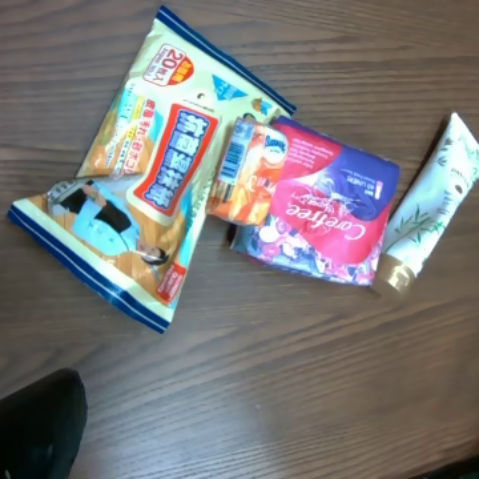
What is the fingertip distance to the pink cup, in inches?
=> Not in view
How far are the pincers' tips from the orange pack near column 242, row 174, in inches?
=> 9.2
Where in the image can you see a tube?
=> column 429, row 205
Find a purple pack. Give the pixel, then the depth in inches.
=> column 322, row 214, 14.5 in
